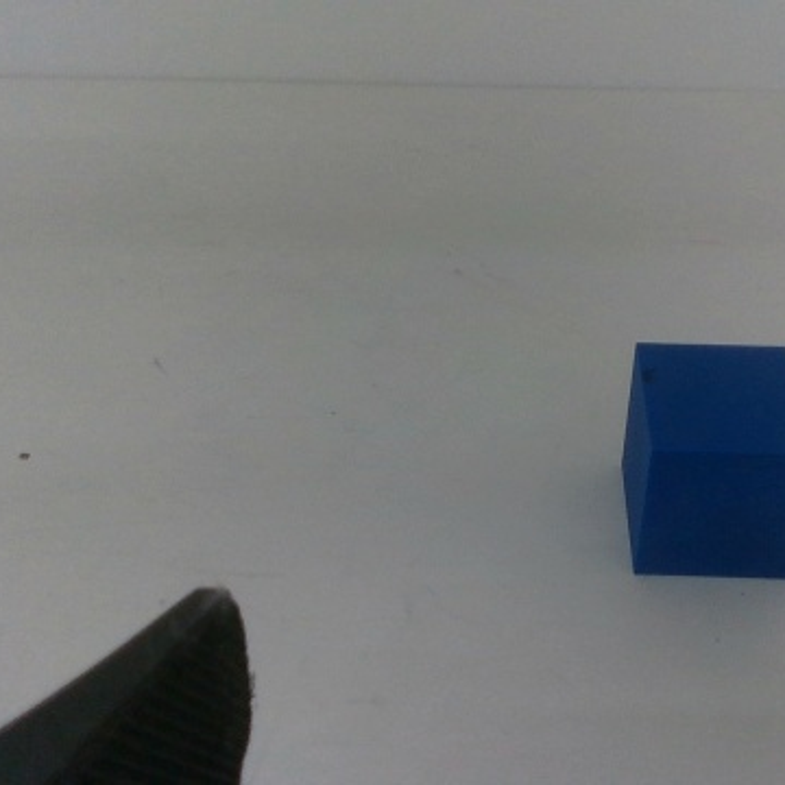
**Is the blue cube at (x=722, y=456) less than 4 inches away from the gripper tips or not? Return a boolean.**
false

